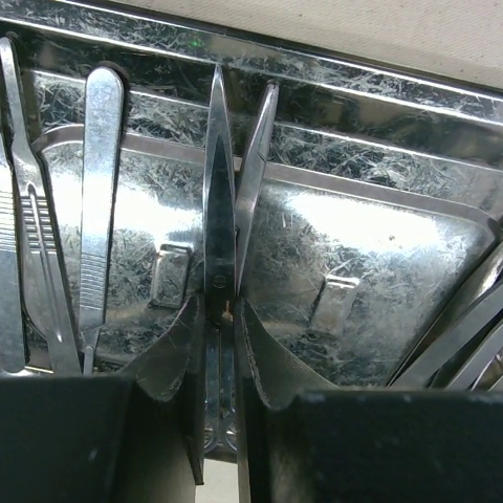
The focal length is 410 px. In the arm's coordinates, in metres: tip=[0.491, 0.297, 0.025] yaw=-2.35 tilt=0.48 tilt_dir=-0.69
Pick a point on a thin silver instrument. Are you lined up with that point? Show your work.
Thin silver instrument: at (105, 93)
Spot straight below the gripper: (220, 304)
Error right in the picture: about -0.032 m
Error up in the picture: about 0.072 m
Picture right, in the arm's axes = (cos(yaw), sin(yaw)) = (cos(-2.35), sin(-2.35)) = (-0.703, -0.711)
Picture up, in the arm's axes = (-sin(yaw), cos(yaw)) = (0.711, -0.703)
Move = error right * picture right + error up * picture up = -0.032 * (-0.703, -0.711) + 0.072 * (0.711, -0.703) = (0.074, -0.028) m
New position = tip + move = (0.491, 0.297) + (0.074, -0.028) = (0.565, 0.269) m
Distance to move = sqrt(0.074^2 + (-0.028)^2) = 0.079 m
Lined up (within 0.02 m)? 0.079 >= 0.02, so no
